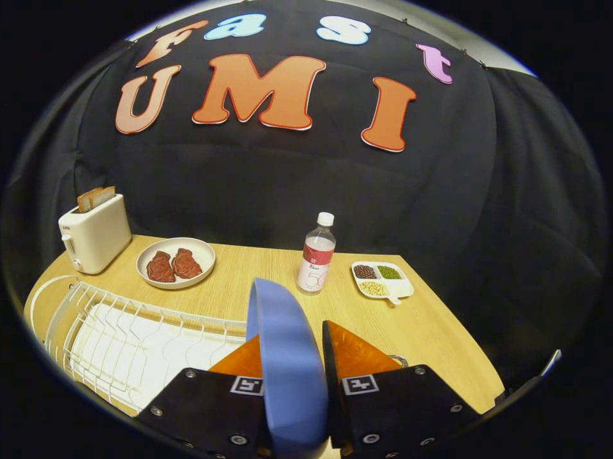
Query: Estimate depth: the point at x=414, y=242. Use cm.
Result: 67.9 cm
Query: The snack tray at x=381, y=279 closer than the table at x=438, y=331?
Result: no
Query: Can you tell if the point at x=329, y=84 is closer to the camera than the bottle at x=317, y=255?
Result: no
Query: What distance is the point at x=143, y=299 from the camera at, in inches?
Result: 11.3 in
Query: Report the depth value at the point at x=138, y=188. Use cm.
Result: 50.7 cm
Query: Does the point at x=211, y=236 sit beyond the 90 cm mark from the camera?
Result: no
